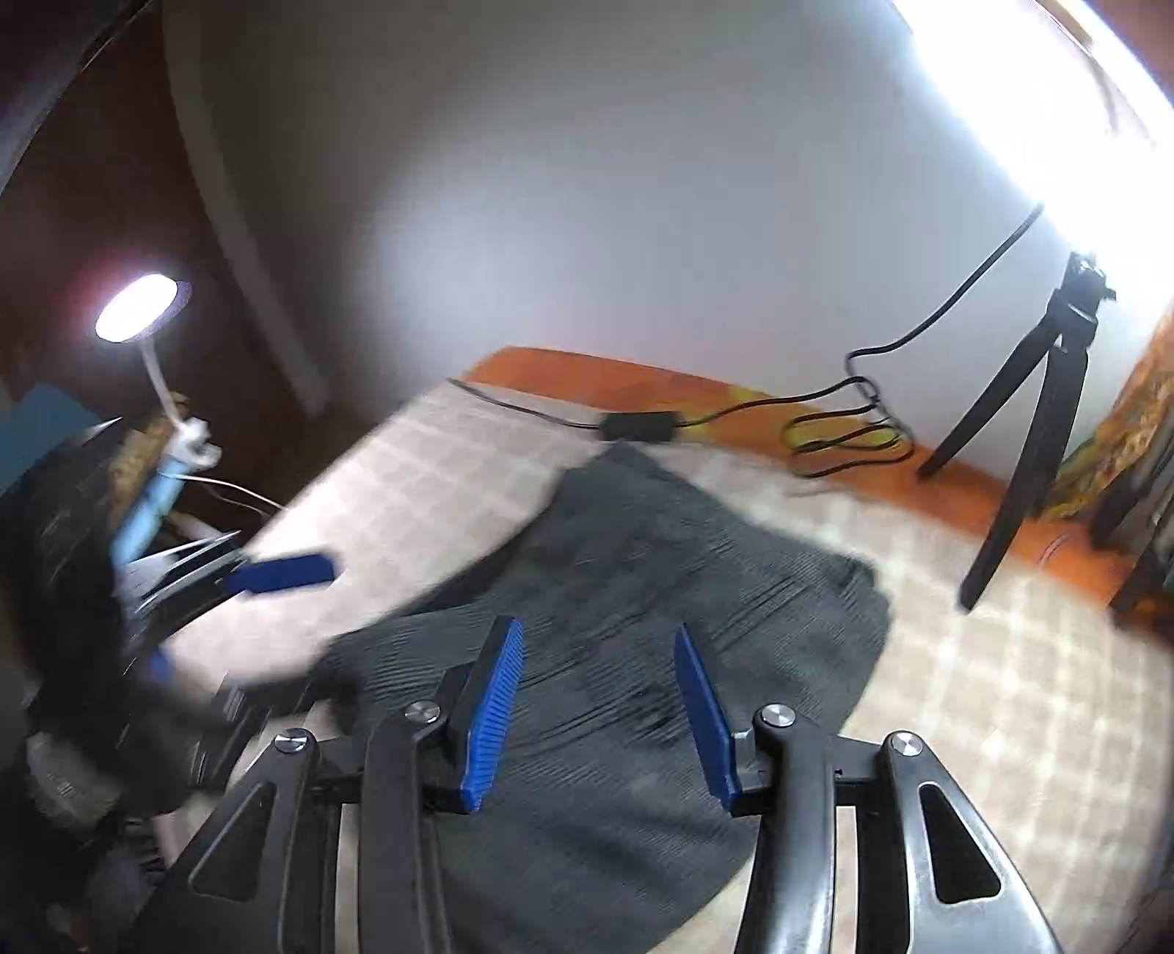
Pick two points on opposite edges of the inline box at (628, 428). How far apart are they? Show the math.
True size: about 6.9 cm
Edge pixels: (599, 429), (679, 427)
Size in pixels = sqrt((679 - 599)^2 + (429 - 427)^2) = 80 px
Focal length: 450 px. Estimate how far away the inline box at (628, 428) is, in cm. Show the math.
Distance = focal length * true size / size in pixels = 450 * 6.9 / 80 = 38.8 cm
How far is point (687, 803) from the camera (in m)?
0.161
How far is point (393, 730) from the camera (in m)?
0.066
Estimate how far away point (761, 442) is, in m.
0.330
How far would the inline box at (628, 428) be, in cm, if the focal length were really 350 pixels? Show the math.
Distance = focal length * true size / size in pixels = 350 * 6.9 / 80 = 30.2 cm
